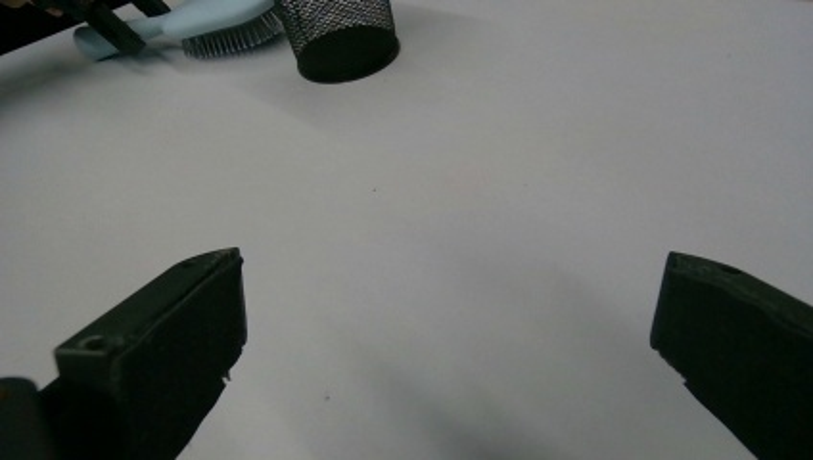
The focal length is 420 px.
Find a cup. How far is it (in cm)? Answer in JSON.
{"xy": [336, 37], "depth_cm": 28.8}
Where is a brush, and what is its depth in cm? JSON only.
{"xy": [206, 27], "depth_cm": 35.5}
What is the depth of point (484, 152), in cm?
23.0
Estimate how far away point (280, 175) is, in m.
0.25
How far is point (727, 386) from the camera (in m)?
0.07
